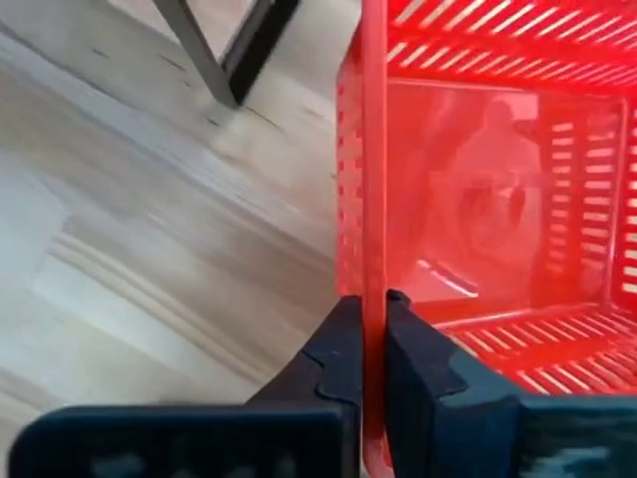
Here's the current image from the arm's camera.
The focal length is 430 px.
- So is the surface at (x=282, y=48) further from the camera than 10 cm, would you say?
- Yes.
- What is the depth value of the surface at (x=422, y=86)?
- ~18.6 cm.
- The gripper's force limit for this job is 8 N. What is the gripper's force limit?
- 8 N
- Depth to the red basket located at (x=518, y=199), please.
- ~20.2 cm.
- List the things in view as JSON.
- ["red plastic basket", "black gripper jaws", "light wood-look floor", "dark metal bars"]
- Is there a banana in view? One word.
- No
- depth of the surface at (x=558, y=413)
- ~3.5 cm.
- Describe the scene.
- A black gripper has its jaws on either side of the rim of a red plastic basket with slotted sides. The basket looks empty. Below is a pale wood-look floor, with dark metal bars near the top.
